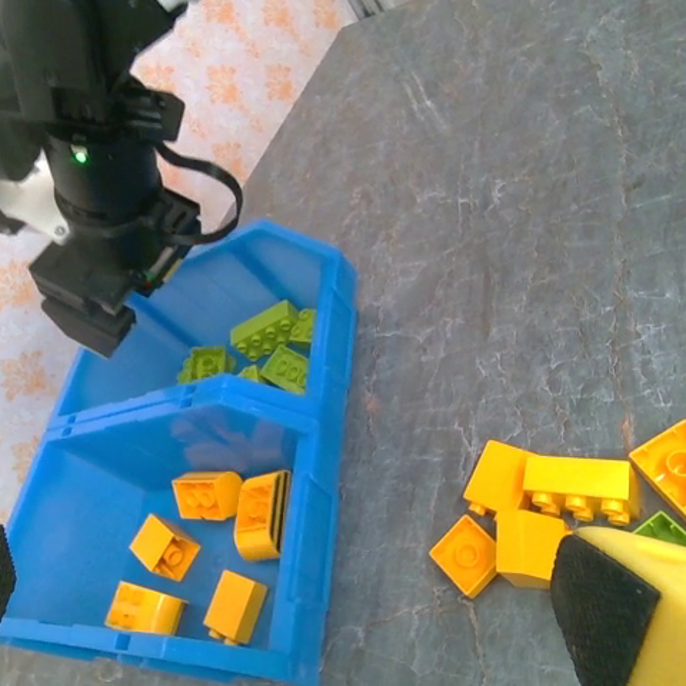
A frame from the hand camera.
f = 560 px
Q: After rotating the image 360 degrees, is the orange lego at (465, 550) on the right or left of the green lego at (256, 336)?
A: right
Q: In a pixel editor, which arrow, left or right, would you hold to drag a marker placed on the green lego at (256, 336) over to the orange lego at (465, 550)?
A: right
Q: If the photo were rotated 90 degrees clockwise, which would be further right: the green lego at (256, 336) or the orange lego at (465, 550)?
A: the green lego
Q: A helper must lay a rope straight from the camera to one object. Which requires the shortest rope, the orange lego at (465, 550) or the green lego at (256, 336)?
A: the orange lego
